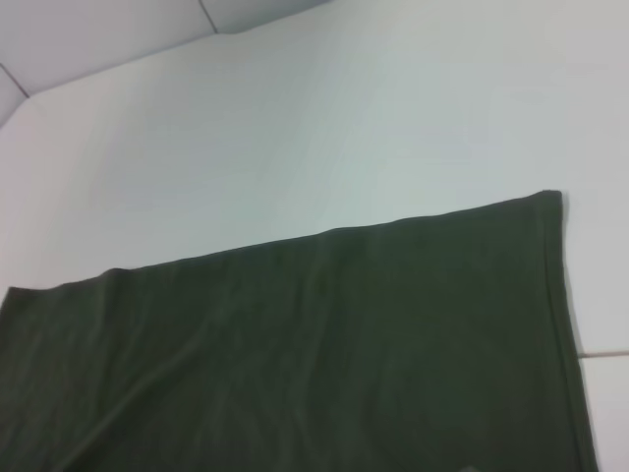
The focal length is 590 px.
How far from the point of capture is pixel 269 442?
0.37 metres

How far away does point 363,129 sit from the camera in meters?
0.57

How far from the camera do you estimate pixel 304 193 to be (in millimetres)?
532

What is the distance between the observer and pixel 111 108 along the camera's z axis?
33.78 inches

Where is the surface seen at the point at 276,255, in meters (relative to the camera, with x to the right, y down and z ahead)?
(-0.036, 0.014, 0.486)

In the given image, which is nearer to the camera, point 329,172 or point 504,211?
point 504,211

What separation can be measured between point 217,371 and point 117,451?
3.33 inches

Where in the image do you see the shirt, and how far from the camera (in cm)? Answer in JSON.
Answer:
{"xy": [314, 355], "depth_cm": 40.3}

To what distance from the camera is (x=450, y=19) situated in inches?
25.43

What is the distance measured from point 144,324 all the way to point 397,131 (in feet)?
0.91

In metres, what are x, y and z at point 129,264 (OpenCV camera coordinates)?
(-0.181, 0.025, 0.565)

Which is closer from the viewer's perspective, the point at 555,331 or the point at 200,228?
the point at 555,331

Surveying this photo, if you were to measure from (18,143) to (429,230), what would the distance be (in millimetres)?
737

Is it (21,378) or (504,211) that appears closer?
(504,211)

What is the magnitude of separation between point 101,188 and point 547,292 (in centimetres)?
52.6

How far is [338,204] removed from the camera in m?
0.50

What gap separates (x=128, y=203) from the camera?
2.127 ft

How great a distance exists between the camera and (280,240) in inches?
19.54
